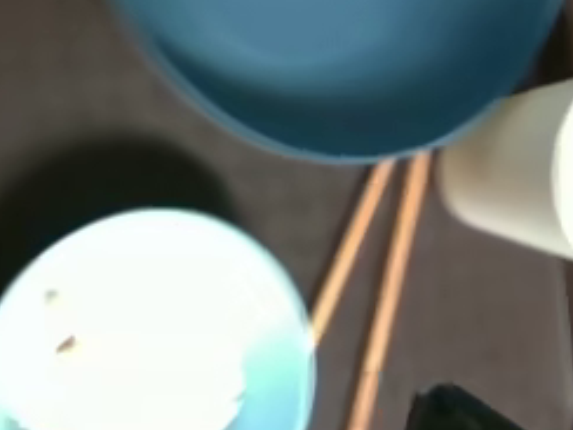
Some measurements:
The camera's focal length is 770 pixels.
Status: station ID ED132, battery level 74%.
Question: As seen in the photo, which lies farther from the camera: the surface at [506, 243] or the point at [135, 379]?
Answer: The surface at [506, 243].

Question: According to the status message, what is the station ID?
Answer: The station ID is ED132.

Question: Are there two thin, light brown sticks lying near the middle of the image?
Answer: Yes, two thin, light brown sticks lie near the middle of the image.

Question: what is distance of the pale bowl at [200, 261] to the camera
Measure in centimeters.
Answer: Approximately 28.6 centimetres.

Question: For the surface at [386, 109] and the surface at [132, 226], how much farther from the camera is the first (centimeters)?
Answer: Approximately 5.9 centimetres.

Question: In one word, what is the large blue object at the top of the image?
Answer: Bowl

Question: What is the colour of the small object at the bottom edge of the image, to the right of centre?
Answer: The object is black.

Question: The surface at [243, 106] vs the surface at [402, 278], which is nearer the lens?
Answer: The surface at [243, 106].

